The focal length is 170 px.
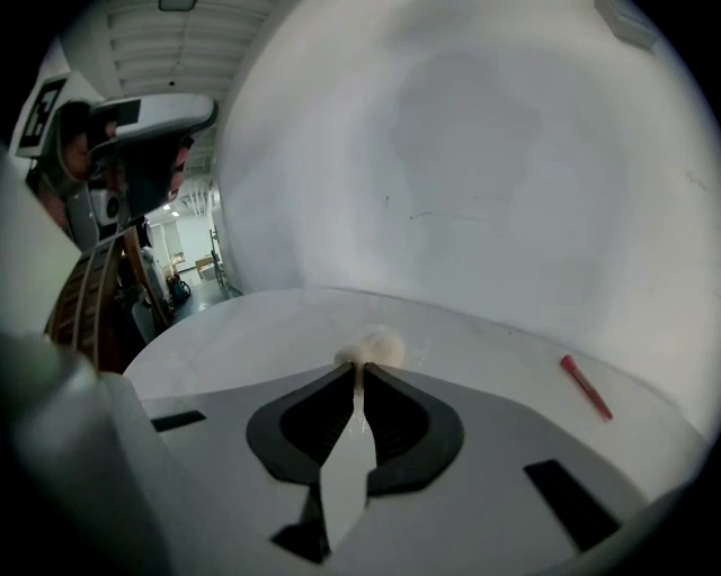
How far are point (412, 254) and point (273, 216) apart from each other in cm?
70.0

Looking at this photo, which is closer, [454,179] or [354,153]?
[454,179]

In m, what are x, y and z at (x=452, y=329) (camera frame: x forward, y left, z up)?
(0.268, -0.159, -0.080)

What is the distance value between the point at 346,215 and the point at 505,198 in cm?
34.4

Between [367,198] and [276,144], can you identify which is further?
[276,144]

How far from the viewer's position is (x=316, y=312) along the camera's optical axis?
35.8cm

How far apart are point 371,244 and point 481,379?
33.9cm

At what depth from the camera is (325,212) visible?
0.473 m

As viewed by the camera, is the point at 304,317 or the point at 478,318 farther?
the point at 304,317

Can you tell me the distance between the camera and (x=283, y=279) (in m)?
0.875

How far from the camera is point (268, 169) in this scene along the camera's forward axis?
0.631 metres

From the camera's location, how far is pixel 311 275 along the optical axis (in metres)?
0.644

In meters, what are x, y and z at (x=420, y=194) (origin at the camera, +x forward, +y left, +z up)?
(0.280, -0.110, 0.162)

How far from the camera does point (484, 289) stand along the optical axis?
0.257 metres

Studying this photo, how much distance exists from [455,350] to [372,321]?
15.3cm

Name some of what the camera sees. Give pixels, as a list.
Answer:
- puff [375, 347]

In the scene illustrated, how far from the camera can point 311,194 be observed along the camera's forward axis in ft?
1.594

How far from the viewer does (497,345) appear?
0.215m
